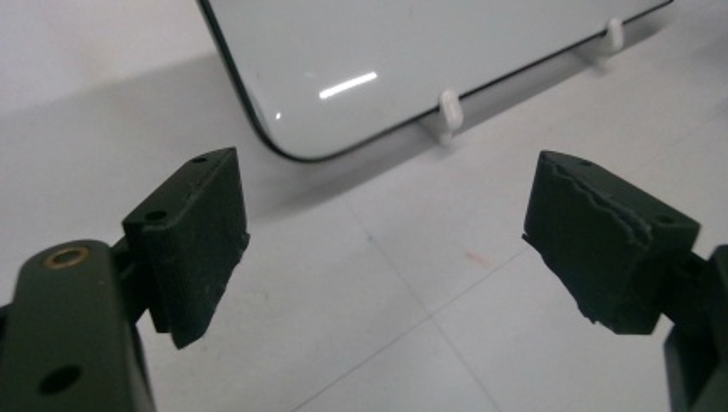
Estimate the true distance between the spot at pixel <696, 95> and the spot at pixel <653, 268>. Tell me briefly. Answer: Close to 317 millimeters.
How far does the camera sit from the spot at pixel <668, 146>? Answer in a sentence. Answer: It's roughly 257 millimeters from the lens.
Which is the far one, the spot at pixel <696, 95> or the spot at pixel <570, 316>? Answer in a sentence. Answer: My answer is the spot at pixel <696, 95>.
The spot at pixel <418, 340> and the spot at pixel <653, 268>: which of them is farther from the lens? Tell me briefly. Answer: The spot at pixel <418, 340>.
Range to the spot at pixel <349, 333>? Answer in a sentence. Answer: The spot at pixel <349, 333> sits about 170 millimeters away.
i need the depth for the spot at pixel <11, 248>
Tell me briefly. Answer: Somewhere near 179 millimeters.
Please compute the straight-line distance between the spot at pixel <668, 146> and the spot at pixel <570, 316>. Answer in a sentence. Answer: The distance is about 164 millimeters.
